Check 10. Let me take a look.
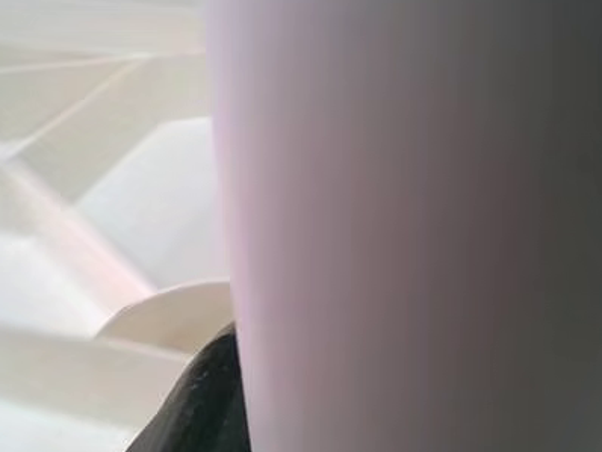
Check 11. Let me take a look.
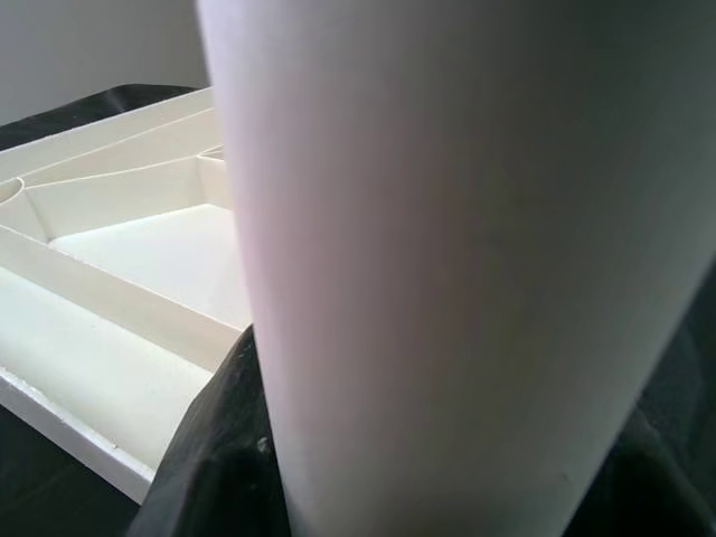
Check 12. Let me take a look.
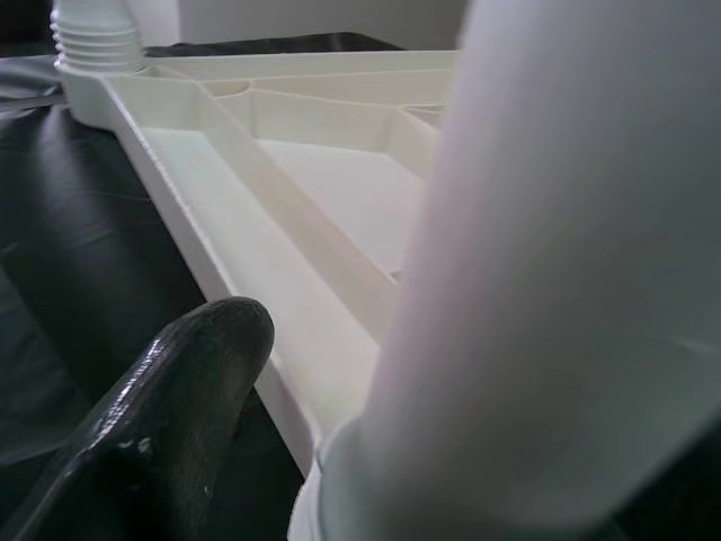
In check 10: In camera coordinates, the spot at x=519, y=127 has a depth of 4.0 cm.
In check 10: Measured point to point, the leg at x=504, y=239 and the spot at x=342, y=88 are 1.6 cm apart.
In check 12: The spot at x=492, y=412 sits 7.4 cm from the camera.
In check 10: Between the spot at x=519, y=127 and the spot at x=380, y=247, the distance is 1.4 cm.
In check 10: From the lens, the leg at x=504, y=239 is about 4.4 cm away.
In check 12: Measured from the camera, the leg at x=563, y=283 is 6.6 cm away.
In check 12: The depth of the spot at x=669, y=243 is 5.4 cm.
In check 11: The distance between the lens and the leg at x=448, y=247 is 4.6 cm.
